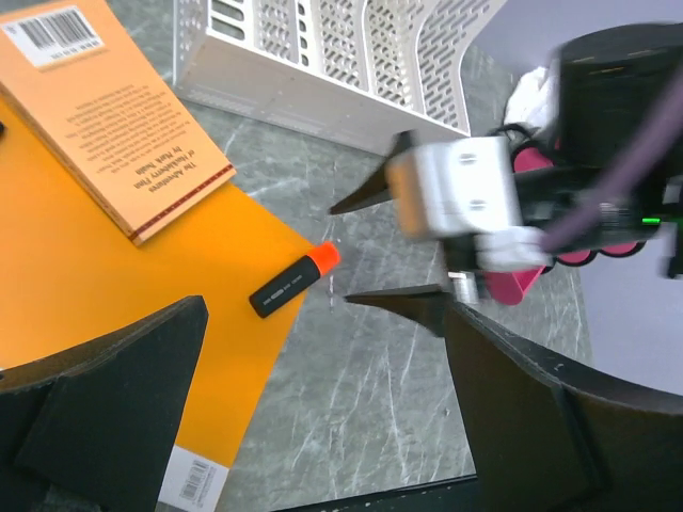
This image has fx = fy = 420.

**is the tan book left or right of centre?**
Left.

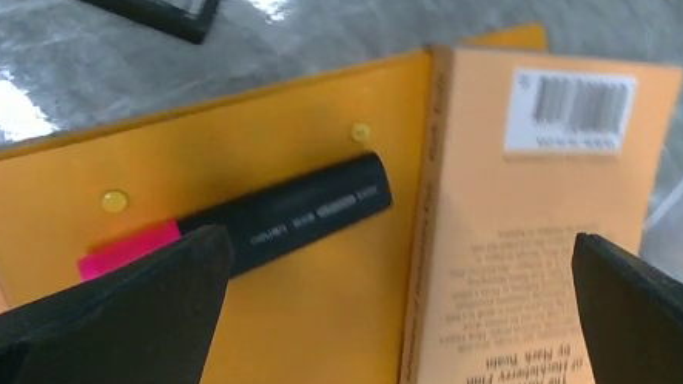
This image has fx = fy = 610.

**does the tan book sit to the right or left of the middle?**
Right.

